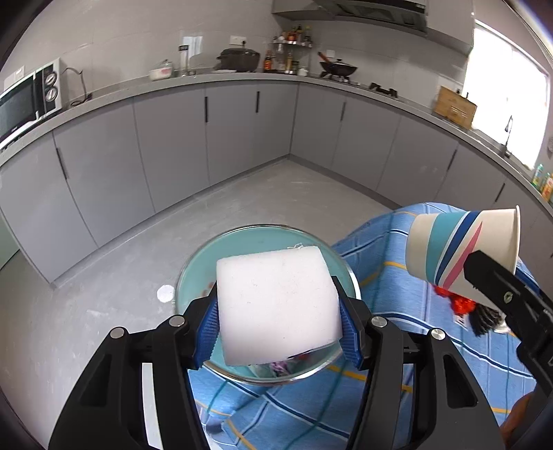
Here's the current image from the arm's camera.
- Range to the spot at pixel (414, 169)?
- ~1186 mm
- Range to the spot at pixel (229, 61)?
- ~1141 mm
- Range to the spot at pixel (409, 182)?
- ~1256 mm
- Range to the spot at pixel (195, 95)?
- ~870 mm
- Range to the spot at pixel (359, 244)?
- ~381 mm
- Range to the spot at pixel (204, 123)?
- ~1018 mm
